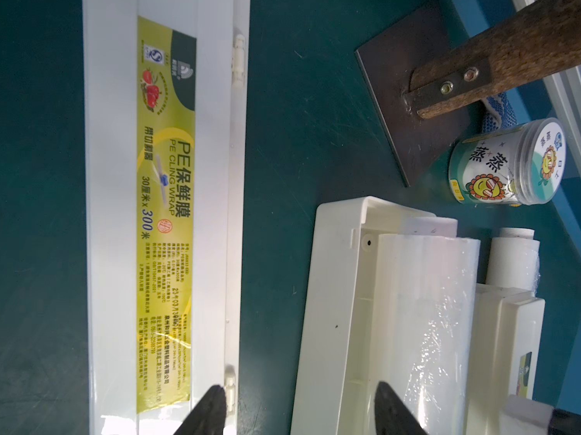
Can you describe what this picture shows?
On a dark green surface are a long white cling wrap box with a yellow-green label, an open white case holding a roll of film, a jar with a cartoon face, and a wooden post on a metal plate, with dark gripper fingers at the bottom edge.
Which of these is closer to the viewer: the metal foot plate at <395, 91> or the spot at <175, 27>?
the spot at <175, 27>
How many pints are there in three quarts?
There are six pints in three quarts.
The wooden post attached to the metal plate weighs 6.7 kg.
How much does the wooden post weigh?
The wooden post weighs 6.7 kg.
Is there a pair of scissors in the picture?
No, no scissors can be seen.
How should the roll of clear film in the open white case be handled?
Hold it by its ends and lift it gently so the thin film doesn't tear or unwind.
